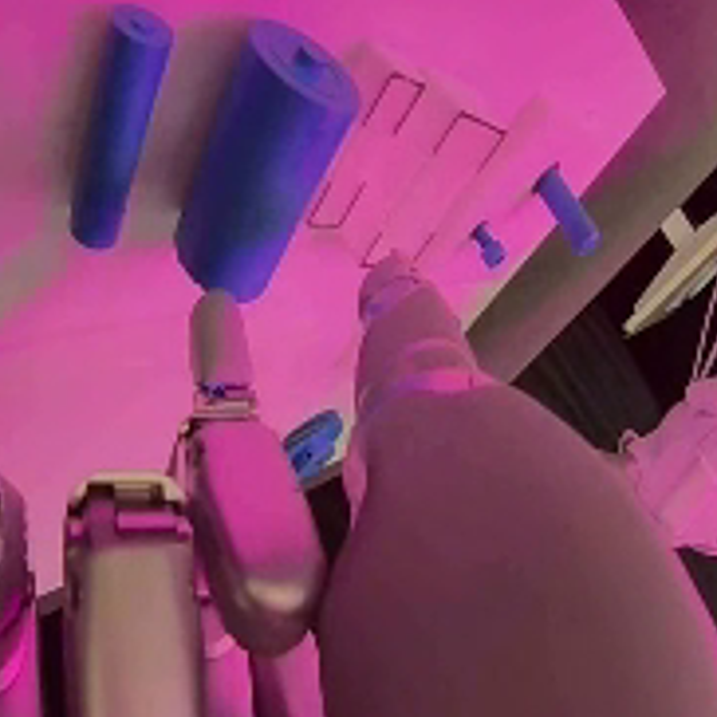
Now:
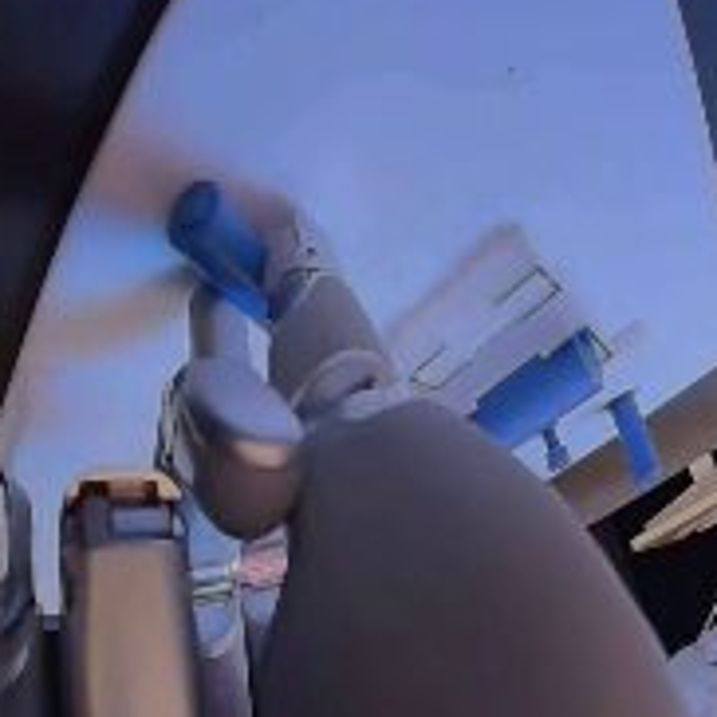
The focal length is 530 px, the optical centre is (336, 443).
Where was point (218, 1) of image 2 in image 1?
out of view
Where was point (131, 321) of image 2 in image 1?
[48, 274]
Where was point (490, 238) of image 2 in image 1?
[344, 63]
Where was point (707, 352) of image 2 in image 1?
[628, 111]
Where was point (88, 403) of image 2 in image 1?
[28, 365]
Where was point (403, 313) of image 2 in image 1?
hidden
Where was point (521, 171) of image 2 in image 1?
out of view
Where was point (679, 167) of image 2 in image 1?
out of view
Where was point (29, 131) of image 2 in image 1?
out of view
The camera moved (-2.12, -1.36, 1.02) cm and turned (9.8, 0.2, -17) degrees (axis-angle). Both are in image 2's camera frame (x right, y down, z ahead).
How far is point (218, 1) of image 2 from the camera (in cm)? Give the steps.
Same point in image 1: out of view, so can't triangulate
Depth: about 7.9 cm
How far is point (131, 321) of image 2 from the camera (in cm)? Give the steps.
Same point in image 1: (48, 274)
Lens distortion: too large to triangulate
Depth: about 13.5 cm
